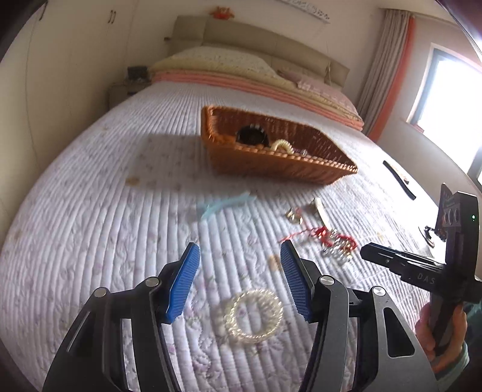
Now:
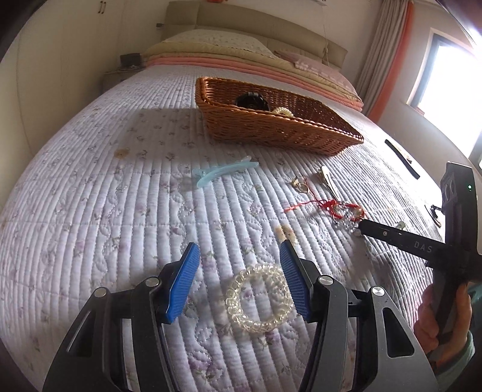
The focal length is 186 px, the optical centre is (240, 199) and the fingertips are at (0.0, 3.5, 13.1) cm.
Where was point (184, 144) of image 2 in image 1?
[190, 176]
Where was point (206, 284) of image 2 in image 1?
[208, 303]
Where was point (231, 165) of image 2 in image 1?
[232, 199]
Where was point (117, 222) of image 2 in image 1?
[132, 247]
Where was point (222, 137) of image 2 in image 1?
[225, 169]
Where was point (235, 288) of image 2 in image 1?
[232, 307]
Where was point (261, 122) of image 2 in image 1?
[260, 158]
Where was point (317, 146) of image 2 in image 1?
[313, 177]
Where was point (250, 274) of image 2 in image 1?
[245, 296]
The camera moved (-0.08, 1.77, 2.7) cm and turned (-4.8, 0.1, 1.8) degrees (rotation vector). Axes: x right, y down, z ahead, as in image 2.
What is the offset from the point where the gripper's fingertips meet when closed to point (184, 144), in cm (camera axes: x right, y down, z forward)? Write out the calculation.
In image 1: (190, 176)
Lens distortion: too large to triangulate
Estimated depth: about 22.6 cm
Right of the camera: about -7.3 cm
Down from the camera: about -7.1 cm
From the fingertips = (right, down, depth) - fingertips = (-7.3, -7.1, 22.6) - (0.0, 3.5, 13.1) = (-7.3, -10.6, 9.5) cm
Is that point where the fingertips would close? no
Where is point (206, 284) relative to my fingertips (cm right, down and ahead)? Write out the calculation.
In image 1: (208, 303)
Lens distortion: too large to triangulate
Estimated depth: about 11.8 cm
Right of the camera: about -2.4 cm
Down from the camera: about 5.9 cm
From the fingertips = (right, down, depth) - fingertips = (-2.4, 5.9, 11.8) - (0.0, 3.5, 13.1) = (-2.4, 2.4, -1.3) cm
Is that point where the fingertips would close? no
